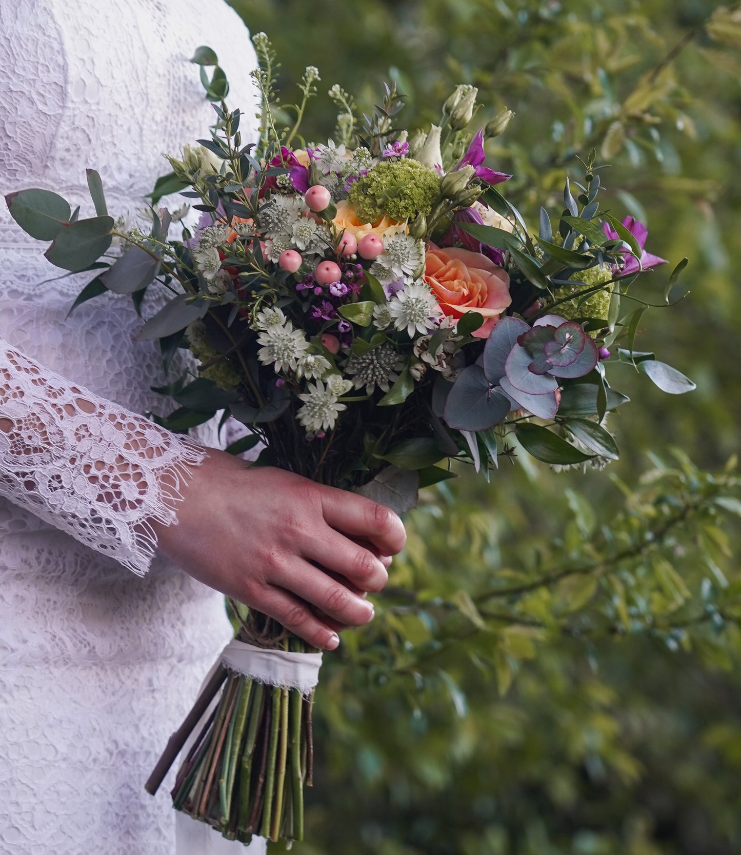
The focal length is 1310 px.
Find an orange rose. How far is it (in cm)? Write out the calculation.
Pixel: (467, 284)
Edge pixels: (427, 252), (502, 311)
Size in the image = sqrt((502 - 427)^2 + (311 - 252)^2) = 95 px
True size ≈ 5.4 cm
Distance from the camera = focal length * true size / size in the image = 1310 * 5.4 / 95 = 74.5 cm
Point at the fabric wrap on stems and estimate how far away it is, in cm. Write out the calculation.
Pixel: (274, 665)
Edge pixels: (221, 653), (318, 676)
Size in the image = sqrt((318 - 221)^2 + (676 - 653)^2) = 100 px
True size ≈ 6.1 cm
Distance from the camera = focal length * true size / size in the image = 1310 * 6.1 / 100 = 79.9 cm
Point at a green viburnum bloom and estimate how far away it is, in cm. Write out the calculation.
Pixel: (395, 191)
Edge pixels: (348, 200), (439, 181)
Size in the image = sqrt((439 - 348)^2 + (200 - 181)^2) = 93 px
True size ≈ 5.2 cm
Distance from the camera = focal length * true size / size in the image = 1310 * 5.2 / 93 = 73.2 cm
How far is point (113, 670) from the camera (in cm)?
85.4
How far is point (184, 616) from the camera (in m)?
0.902
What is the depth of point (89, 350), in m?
0.841
